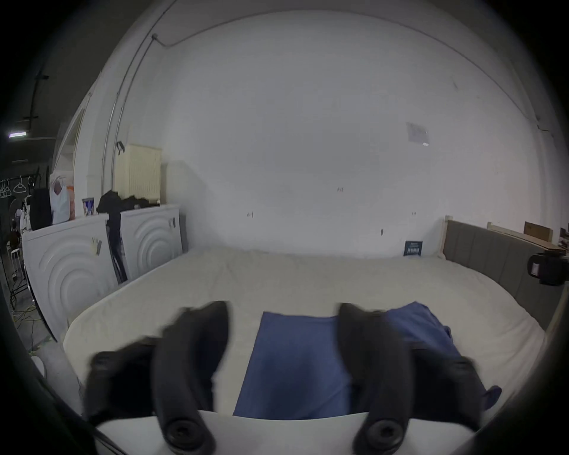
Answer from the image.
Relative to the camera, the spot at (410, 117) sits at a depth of 0.91 m.
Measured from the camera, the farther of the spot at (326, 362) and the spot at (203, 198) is the spot at (203, 198).
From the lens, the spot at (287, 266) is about 0.94 m away.
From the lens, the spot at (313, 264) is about 0.96 m away.
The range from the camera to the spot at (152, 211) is 0.91 m.
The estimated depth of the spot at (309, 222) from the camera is 1.18 m.
